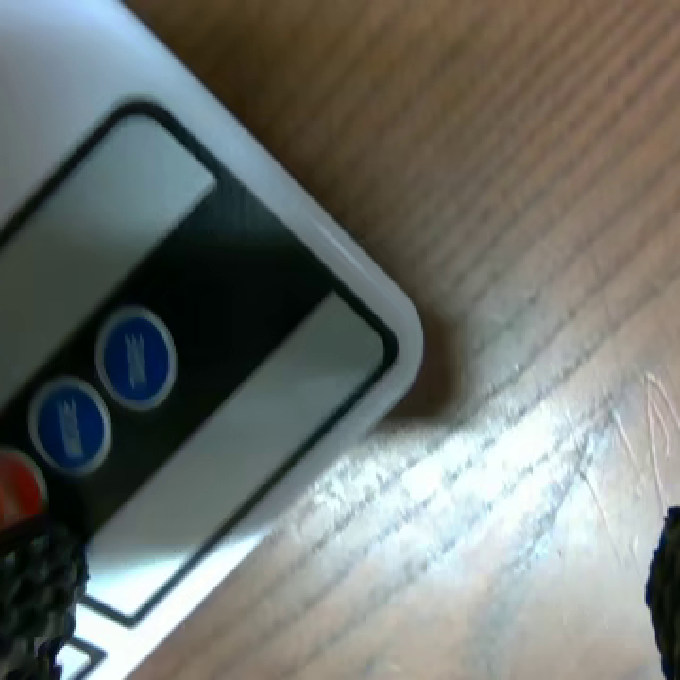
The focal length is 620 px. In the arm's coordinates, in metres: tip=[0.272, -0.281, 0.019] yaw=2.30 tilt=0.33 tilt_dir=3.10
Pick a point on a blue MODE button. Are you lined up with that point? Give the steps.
Blue MODE button: pixel (70, 416)
Where the gripper would land: (331, 476)
Gap right in the picture ≈ -0.043 m
Gap up in the picture ≈ 0.022 m
Picture right, in the arm's axes = (cos(yaw), sin(yaw)) = (cos(2.30), sin(2.30)) = (-0.666, 0.746)
Picture up, in the arm's axes = (-sin(yaw), cos(yaw)) = (-0.746, -0.666)
Move = gap right * picture right + gap up * picture up = -0.043 * (-0.666, 0.746) + 0.022 * (-0.746, -0.666) = (0.012, -0.047) m
New position = tip + move = (0.272, -0.281) + (0.012, -0.047) = (0.284, -0.328) m
Distance to move = sqrt(0.012^2 + (-0.047)^2) = 0.049 m
Lined up (within 0.02 m)? 0.049 >= 0.02, so no
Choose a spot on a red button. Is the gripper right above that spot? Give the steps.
Red button: pixel (2, 480)
Where the gripper would land: (331, 476)
Gap right in the picture ≈ -0.053 m
Gap up in the picture ≈ 0.013 m
Picture right, in the arm's axes = (cos(yaw), sin(yaw)) = (cos(2.30), sin(2.30)) = (-0.666, 0.746)
Picture up, in the arm's axes = (-sin(yaw), cos(yaw)) = (-0.746, -0.666)
Move = gap right * picture right + gap up * picture up = -0.053 * (-0.666, 0.746) + 0.013 * (-0.746, -0.666) = (0.026, -0.048) m
New position = tip + move = (0.272, -0.281) + (0.026, -0.048) = (0.298, -0.329) m
Distance to move = sqrt(0.026^2 + (-0.048)^2) = 0.055 m
Lined up (within 0.02 m)? 0.055 >= 0.02, so no
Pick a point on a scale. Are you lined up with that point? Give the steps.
Scale: pixel (91, 339)
Where the gripper would land: (331, 476)
Gap right in the picture ≈ -0.038 m
Gap up in the picture ≈ 0.034 m
Picture right, in the arm's axes = (cos(yaw), sin(yaw)) = (cos(2.30), sin(2.30)) = (-0.666, 0.746)
Picture up, in the arm's axes = (-sin(yaw), cos(yaw)) = (-0.746, -0.666)
Move = gap right * picture right + gap up * picture up = -0.038 * (-0.666, 0.746) + 0.034 * (-0.746, -0.666) = (0.000, -0.051) m
New position = tip + move = (0.272, -0.281) + (0.000, -0.051) = (0.272, -0.332) m
Distance to move = sqrt(0.000^2 + (-0.051)^2) = 0.051 m
Lined up (within 0.02 m)? 0.051 >= 0.02, so no
